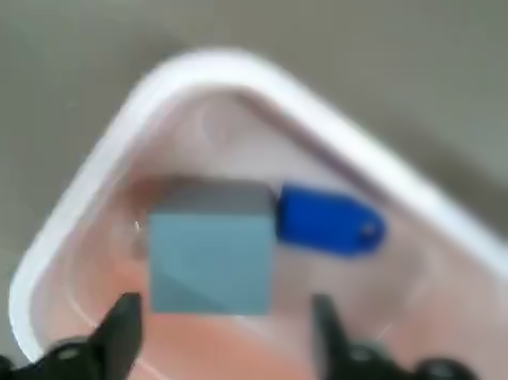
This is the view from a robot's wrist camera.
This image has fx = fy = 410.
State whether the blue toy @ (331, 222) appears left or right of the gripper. Right.
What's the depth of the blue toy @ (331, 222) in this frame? Roughly 34.2 cm.
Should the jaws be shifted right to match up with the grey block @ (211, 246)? Nope.
